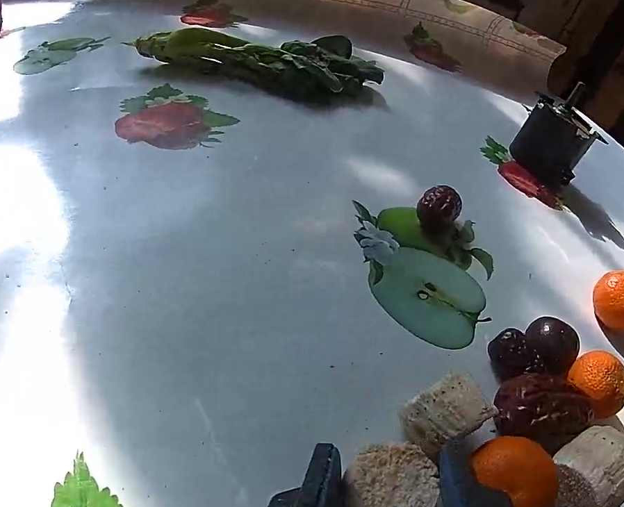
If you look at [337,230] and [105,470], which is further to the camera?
[337,230]

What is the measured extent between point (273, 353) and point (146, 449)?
54 millimetres

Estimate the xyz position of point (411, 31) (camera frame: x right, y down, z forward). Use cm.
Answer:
(10.8, -28.6, 48.0)

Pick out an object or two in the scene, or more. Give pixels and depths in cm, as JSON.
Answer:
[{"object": "round table", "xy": [149, 308], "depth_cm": 14.4}, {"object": "orange", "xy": [514, 473], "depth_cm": 10.2}]

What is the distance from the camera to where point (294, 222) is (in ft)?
0.63

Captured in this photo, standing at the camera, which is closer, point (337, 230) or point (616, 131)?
point (337, 230)

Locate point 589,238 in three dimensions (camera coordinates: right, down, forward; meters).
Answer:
(0.201, -0.020, 0.268)

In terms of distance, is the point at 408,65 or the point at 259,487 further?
the point at 408,65

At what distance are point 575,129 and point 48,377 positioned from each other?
1.158 feet

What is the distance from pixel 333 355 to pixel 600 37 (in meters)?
1.43

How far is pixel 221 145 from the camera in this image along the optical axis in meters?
0.23

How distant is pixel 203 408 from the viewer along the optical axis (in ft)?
0.40

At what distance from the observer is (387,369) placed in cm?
14.7

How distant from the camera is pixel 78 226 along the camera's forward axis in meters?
0.17

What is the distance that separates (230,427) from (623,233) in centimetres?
34.9

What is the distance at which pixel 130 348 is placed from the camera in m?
0.13

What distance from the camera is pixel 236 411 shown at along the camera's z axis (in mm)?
124

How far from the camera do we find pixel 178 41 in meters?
0.28
